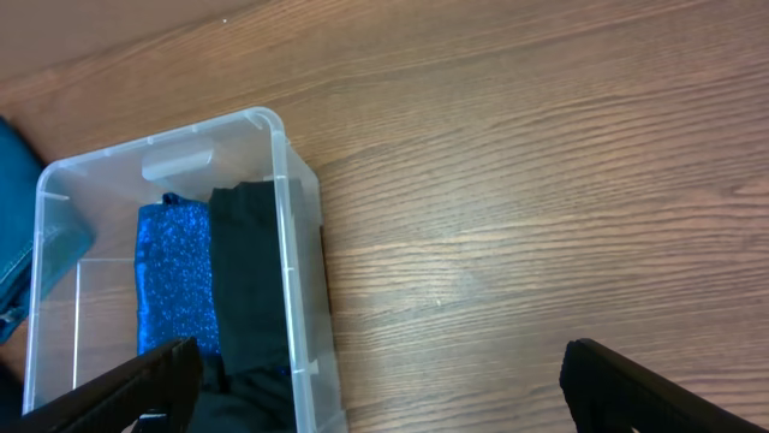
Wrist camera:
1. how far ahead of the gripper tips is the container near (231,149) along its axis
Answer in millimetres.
~321 millimetres
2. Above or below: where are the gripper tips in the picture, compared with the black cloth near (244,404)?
Above
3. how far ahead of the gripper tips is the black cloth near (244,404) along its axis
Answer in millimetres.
~198 millimetres
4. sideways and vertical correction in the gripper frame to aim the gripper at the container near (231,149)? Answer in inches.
6.2 inches left and 1.4 inches down
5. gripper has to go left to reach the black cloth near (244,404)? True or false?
True
